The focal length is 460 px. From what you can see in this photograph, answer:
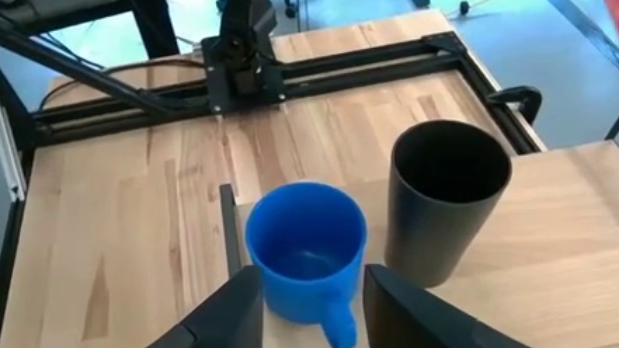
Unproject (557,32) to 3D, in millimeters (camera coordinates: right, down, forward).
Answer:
(1163, -659, 2278)

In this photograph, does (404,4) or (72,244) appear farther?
(404,4)

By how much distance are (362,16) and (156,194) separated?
205.7 cm

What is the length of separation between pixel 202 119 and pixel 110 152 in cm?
15.9

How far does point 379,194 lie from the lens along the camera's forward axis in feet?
1.527

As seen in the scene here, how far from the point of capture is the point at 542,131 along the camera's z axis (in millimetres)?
1861

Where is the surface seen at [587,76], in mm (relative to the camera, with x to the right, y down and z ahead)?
(1183, -413, 2066)

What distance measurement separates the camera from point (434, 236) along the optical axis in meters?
0.323

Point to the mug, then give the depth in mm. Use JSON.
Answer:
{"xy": [306, 246], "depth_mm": 391}

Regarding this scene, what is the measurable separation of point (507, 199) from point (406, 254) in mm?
152

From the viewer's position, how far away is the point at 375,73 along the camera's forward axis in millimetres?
803

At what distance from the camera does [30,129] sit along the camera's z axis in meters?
0.710

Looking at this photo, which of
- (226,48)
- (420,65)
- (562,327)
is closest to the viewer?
(562,327)

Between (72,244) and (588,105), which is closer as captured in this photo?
(72,244)

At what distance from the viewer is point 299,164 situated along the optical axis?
2.254ft

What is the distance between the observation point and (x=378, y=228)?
0.438 m

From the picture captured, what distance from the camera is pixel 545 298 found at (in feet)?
1.267

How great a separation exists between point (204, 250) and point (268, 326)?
0.814 feet
